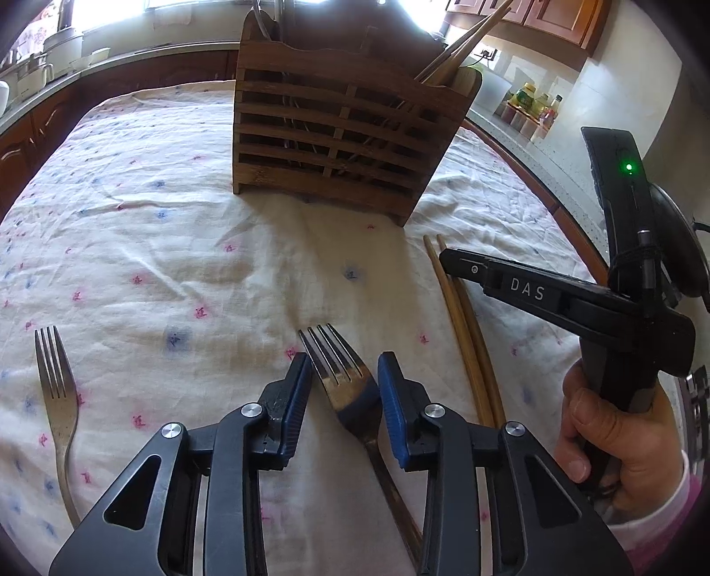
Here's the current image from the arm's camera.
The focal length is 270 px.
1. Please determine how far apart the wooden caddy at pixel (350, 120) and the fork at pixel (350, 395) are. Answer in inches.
The 3D distance between the wooden caddy at pixel (350, 120) and the fork at pixel (350, 395) comes to 6.2 in.
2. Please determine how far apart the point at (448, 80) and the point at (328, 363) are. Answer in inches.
The 3D distance between the point at (448, 80) and the point at (328, 363) comes to 8.1 in.
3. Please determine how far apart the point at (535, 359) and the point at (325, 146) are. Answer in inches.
The 3D distance between the point at (535, 359) and the point at (325, 146) comes to 8.7 in.
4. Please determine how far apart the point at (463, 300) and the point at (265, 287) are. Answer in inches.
The 3D distance between the point at (463, 300) and the point at (265, 287) comes to 5.3 in.
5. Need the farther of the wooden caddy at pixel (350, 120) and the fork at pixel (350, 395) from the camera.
Comparing the fork at pixel (350, 395) and the wooden caddy at pixel (350, 120), the more distant object is the wooden caddy.
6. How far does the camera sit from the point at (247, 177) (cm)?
In camera coordinates, the point at (247, 177) has a depth of 18.1 cm.
